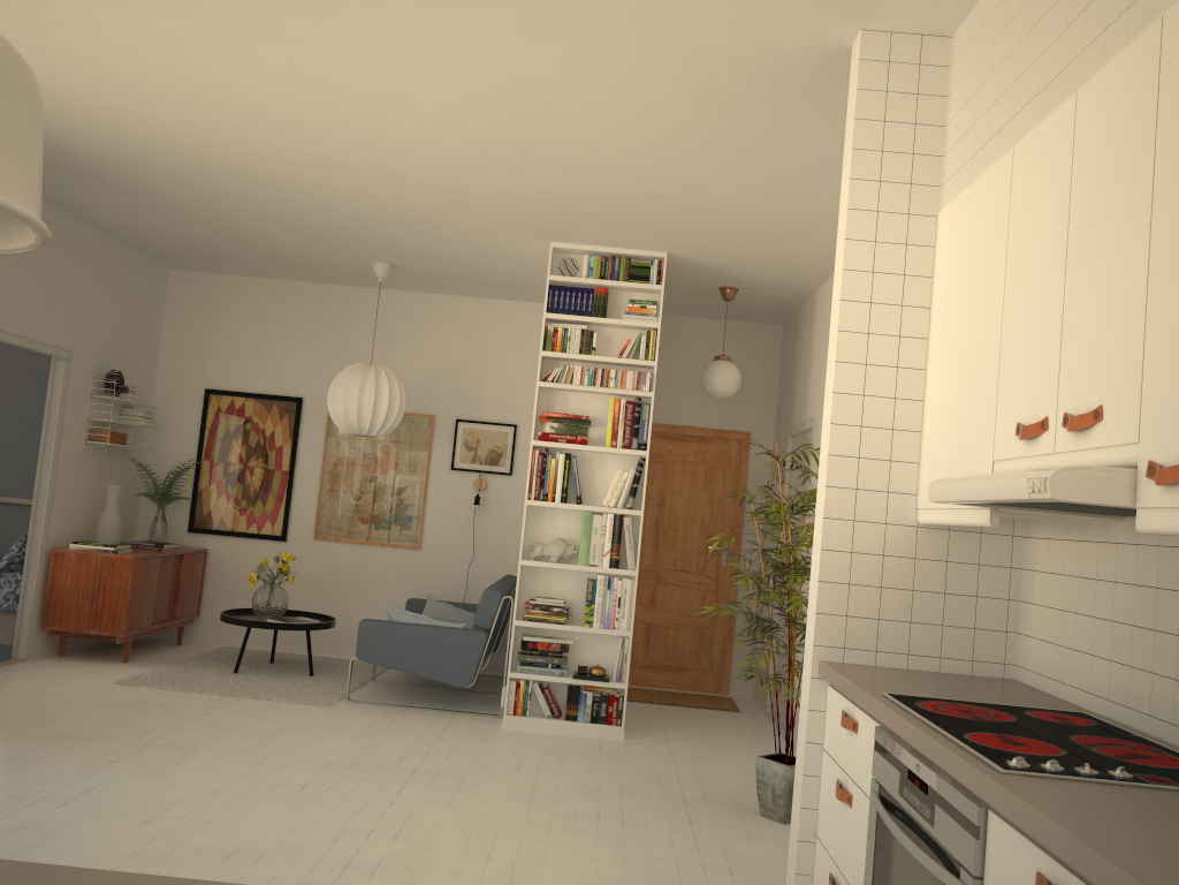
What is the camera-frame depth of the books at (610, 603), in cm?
610.8
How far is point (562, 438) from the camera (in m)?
6.18
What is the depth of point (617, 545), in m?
6.13
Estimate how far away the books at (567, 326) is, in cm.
626.2
